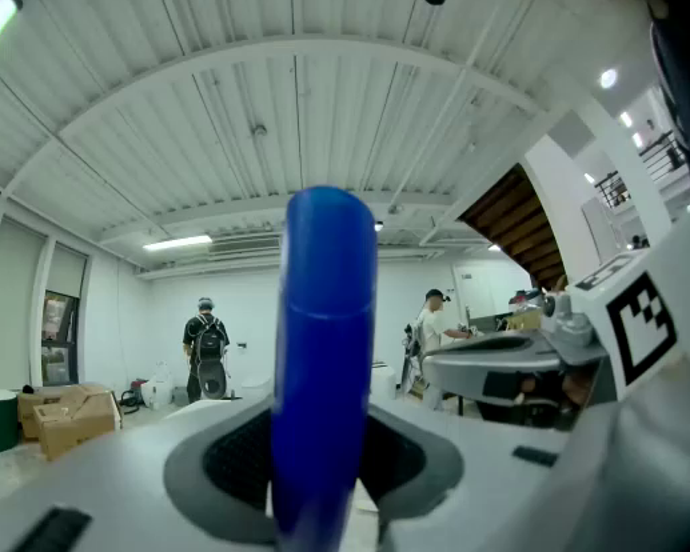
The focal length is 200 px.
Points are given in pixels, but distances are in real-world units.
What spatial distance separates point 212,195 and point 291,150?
1.14 meters

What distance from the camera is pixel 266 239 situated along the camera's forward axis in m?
2.99

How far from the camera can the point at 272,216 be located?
2.77 metres

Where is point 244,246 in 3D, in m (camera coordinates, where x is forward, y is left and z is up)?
(2.967, 1.583, 0.507)

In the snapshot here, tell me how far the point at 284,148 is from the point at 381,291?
2958 mm

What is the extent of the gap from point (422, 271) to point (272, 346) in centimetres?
334.8

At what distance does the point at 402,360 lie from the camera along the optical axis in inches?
140.82

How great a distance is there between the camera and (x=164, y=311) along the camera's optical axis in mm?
3048

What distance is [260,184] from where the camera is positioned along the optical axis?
6.898 ft

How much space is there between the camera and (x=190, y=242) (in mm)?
2288

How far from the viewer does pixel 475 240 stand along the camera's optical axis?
3.84 meters

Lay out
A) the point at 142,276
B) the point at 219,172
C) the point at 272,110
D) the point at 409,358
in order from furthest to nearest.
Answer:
the point at 142,276
the point at 409,358
the point at 219,172
the point at 272,110

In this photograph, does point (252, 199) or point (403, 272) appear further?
point (403, 272)

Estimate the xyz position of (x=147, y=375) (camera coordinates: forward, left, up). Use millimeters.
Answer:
(2554, 3866, -1923)

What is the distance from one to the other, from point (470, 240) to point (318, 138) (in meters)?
3.47

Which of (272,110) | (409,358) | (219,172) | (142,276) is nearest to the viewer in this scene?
(272,110)

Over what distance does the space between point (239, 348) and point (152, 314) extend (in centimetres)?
211.7

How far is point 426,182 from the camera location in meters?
2.54

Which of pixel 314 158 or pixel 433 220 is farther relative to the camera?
pixel 433 220

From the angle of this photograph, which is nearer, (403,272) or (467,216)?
(467,216)

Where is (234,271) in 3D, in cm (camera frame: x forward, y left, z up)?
(355.7, 214.2, 12.2)

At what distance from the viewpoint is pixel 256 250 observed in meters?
3.08

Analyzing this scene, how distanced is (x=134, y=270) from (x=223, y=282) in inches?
76.12
